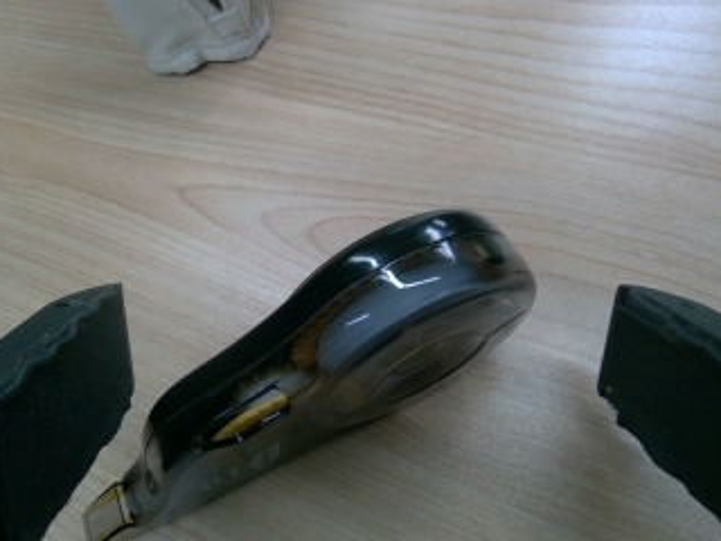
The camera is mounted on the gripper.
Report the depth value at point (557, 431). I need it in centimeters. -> 10.5 centimeters
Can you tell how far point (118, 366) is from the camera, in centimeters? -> 8.2 centimeters
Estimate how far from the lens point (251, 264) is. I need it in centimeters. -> 13.3 centimeters
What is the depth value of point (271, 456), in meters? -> 0.096 meters
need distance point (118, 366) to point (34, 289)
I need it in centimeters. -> 8.0 centimeters
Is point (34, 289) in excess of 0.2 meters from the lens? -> no
